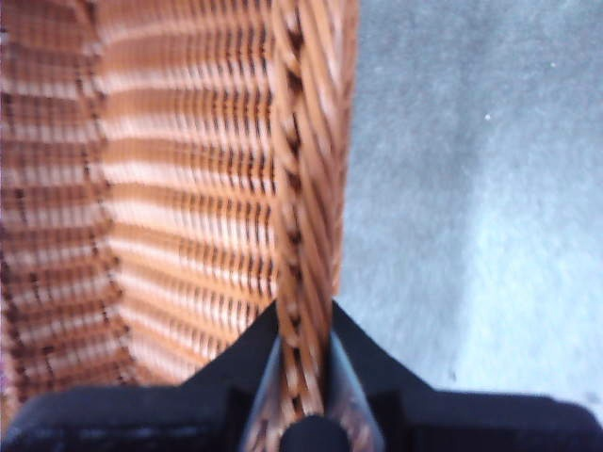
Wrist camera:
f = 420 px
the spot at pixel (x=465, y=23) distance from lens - 15.2 cm
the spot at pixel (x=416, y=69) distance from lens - 16.1 cm
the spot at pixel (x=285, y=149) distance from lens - 9.6 cm
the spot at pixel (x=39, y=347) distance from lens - 20.2 cm
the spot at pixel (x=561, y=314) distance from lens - 16.5 cm
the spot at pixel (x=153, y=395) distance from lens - 5.7 cm
